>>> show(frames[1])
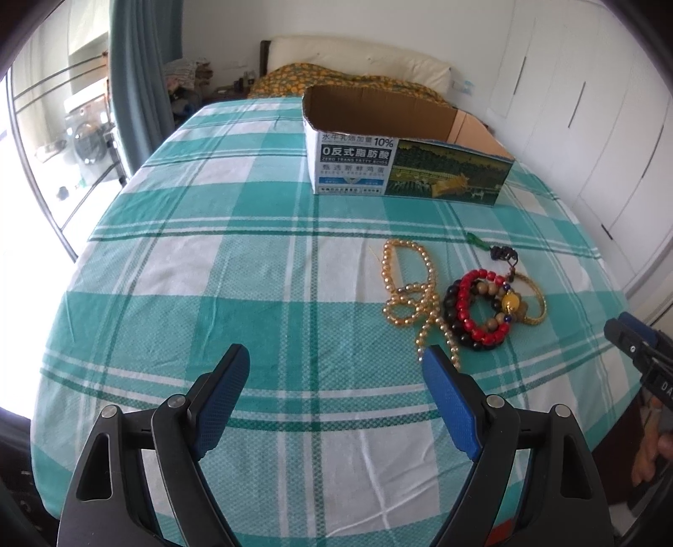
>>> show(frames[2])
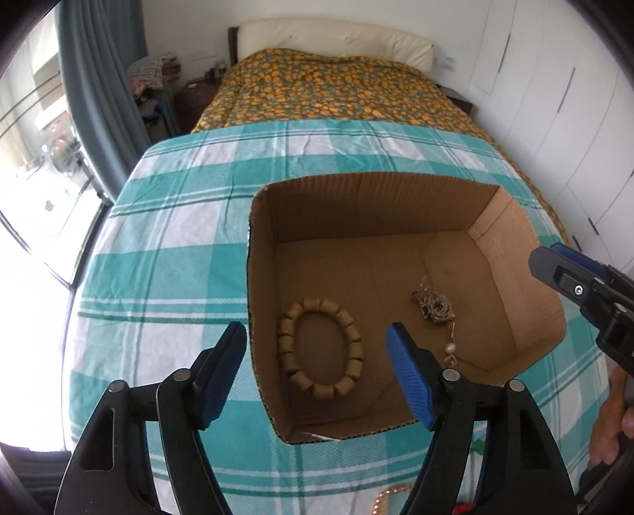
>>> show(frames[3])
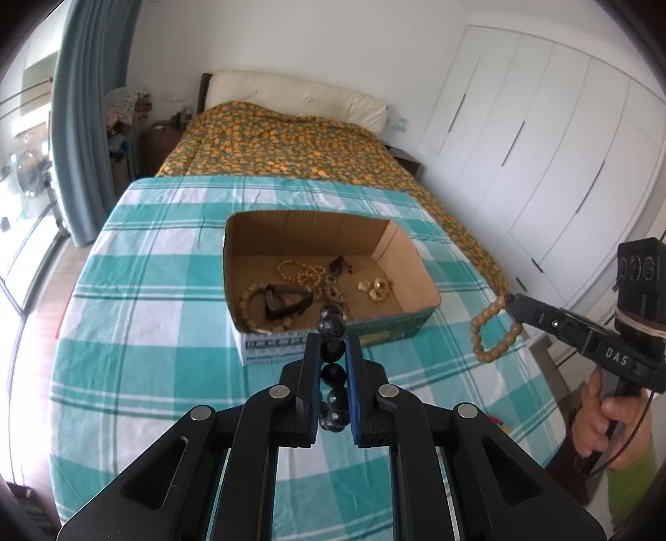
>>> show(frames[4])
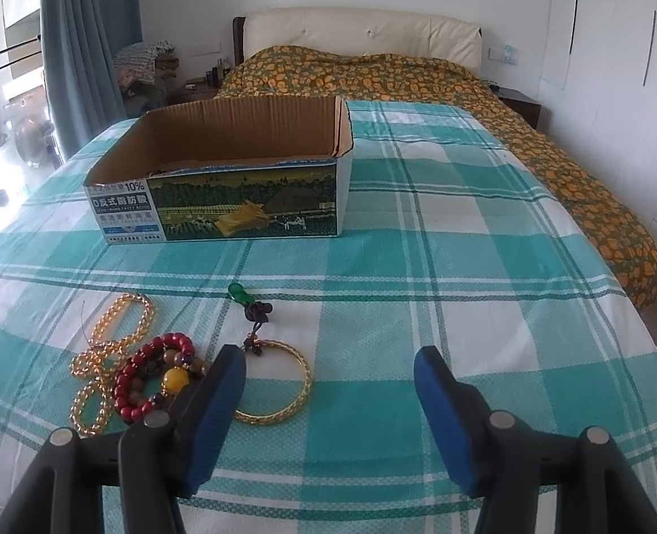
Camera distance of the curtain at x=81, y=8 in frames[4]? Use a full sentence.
In camera coordinates, the curtain at x=81, y=8 in frames[4] has a depth of 107.4 cm.
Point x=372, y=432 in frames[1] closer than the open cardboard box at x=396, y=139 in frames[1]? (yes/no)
yes
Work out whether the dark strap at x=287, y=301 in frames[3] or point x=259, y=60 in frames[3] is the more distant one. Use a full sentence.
Between the dark strap at x=287, y=301 in frames[3] and point x=259, y=60 in frames[3], the one lying at greater depth is point x=259, y=60 in frames[3].
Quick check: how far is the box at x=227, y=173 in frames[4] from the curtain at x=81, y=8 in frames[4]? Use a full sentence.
Measured point to point, the box at x=227, y=173 in frames[4] and the curtain at x=81, y=8 in frames[4] are 191.0 cm apart.
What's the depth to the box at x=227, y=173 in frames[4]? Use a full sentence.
The distance between the lens and the box at x=227, y=173 in frames[4] is 29.3 cm.
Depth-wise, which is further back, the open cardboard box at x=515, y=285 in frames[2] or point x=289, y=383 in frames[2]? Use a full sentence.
When the open cardboard box at x=515, y=285 in frames[2] and point x=289, y=383 in frames[2] are compared by camera distance, the farther is the open cardboard box at x=515, y=285 in frames[2].
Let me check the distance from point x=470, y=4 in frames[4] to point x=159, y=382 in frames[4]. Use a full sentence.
A string stretched from point x=470, y=4 in frames[4] to point x=159, y=382 in frames[4] would measure 278.2 cm.
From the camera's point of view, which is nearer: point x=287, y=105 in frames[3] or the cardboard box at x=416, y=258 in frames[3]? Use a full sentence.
Of the two, point x=287, y=105 in frames[3] and the cardboard box at x=416, y=258 in frames[3], the one nearest the camera is the cardboard box at x=416, y=258 in frames[3].
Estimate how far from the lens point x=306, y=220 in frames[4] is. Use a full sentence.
Looking through the camera, point x=306, y=220 in frames[4] is about 33.4 cm away.
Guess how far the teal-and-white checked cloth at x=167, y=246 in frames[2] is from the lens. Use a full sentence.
The camera depth at the teal-and-white checked cloth at x=167, y=246 in frames[2] is 27.2 cm.
